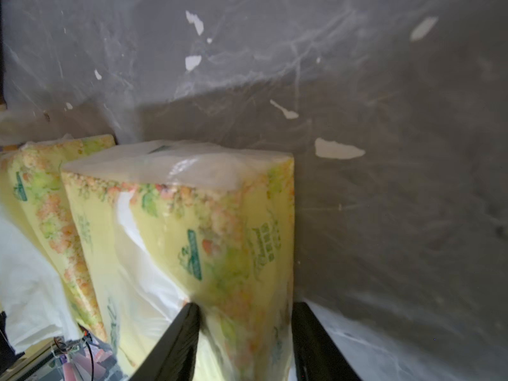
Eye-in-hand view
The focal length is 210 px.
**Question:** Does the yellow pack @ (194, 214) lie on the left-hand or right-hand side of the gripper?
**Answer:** Left.

